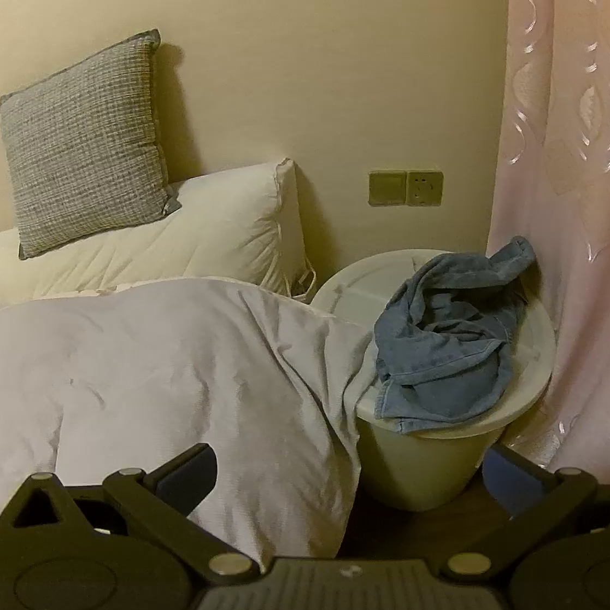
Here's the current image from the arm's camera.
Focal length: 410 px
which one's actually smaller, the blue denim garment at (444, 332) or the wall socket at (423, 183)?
the wall socket
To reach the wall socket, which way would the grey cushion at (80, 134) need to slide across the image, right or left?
right
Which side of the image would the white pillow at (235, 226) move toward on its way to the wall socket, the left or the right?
right
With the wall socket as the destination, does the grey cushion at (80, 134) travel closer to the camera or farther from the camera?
farther
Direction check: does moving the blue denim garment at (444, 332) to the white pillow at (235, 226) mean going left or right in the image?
left
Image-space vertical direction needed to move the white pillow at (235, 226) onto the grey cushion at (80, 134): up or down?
up
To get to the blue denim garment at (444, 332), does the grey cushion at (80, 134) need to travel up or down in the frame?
down
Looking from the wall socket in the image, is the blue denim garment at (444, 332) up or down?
down
